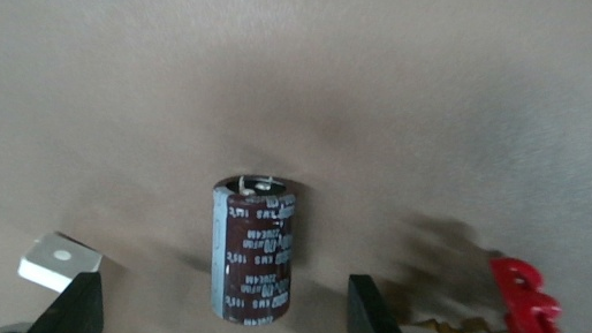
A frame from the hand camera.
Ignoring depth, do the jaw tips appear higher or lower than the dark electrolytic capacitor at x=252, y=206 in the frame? lower
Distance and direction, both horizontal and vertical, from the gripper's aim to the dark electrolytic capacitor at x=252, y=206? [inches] 0.4 inches to the right, 1.5 inches up
